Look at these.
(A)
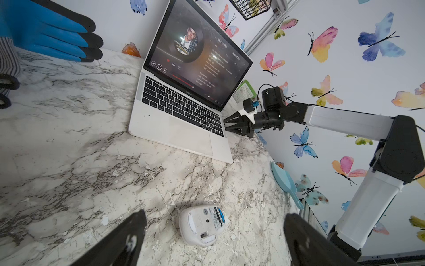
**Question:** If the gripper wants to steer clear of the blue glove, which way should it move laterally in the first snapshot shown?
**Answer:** Right

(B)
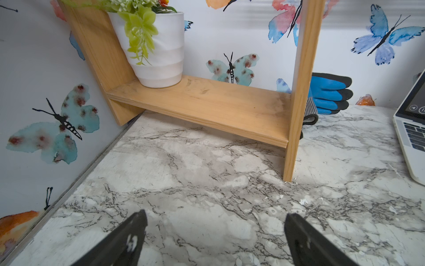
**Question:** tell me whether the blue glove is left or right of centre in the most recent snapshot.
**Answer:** Right

